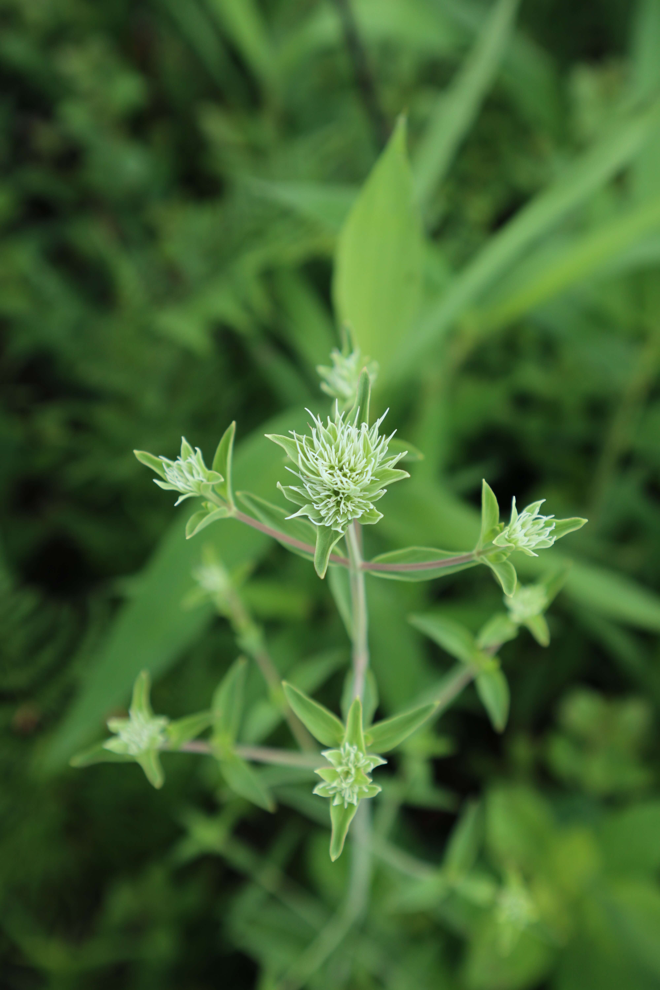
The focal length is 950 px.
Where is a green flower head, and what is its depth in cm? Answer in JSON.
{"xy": [339, 470], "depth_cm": 17.6}
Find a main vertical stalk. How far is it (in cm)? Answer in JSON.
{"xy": [358, 609], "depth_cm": 21.3}
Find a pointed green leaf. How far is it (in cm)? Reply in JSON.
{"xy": [380, 255], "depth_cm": 30.7}
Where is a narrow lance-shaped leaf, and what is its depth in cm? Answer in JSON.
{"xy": [229, 703], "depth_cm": 24.6}
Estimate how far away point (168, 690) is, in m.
0.402
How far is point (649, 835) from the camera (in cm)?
38.0
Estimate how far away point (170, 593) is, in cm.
32.2
